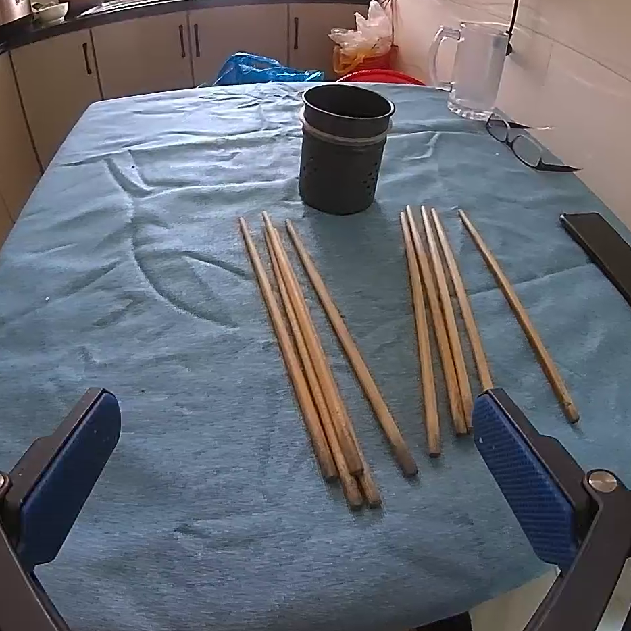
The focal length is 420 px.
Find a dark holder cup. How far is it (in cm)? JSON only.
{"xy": [347, 121], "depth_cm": 31.3}
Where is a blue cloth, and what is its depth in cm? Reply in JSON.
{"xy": [208, 551], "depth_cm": 16.9}
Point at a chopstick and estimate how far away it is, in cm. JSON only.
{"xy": [569, 407], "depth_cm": 22.5}
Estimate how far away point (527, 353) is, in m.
0.268
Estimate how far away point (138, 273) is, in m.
0.315
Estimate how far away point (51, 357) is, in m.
0.250
